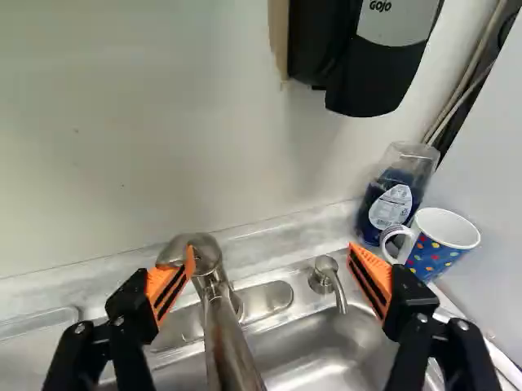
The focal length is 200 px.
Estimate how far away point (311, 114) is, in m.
0.28
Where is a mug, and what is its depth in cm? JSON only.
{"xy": [439, 236], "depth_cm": 30.5}
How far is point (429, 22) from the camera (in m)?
0.16
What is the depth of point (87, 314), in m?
0.33
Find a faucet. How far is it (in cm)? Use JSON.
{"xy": [231, 366], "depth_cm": 13.1}
